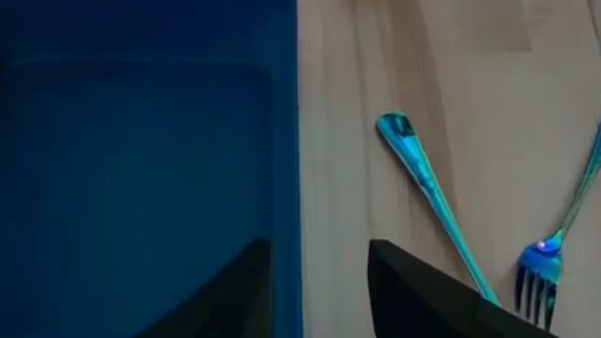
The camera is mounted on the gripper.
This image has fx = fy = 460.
### If the blue tray located at (103, 167) must leave the photo by the nearest side, which way does it travel, left or right?
Left.

### If the teal fork located at (577, 194) were moved halfway toward the teal spoon located at (429, 194), would it then be right of the teal spoon located at (429, 194) in the camera's view?
Yes.

### If a robot correctly reported which side of the teal fork located at (577, 194) the teal spoon located at (429, 194) is on, what did it report, left or right?
Left.

### Does the blue tray located at (103, 167) appear somewhere other than left of the photo's centre?
No.

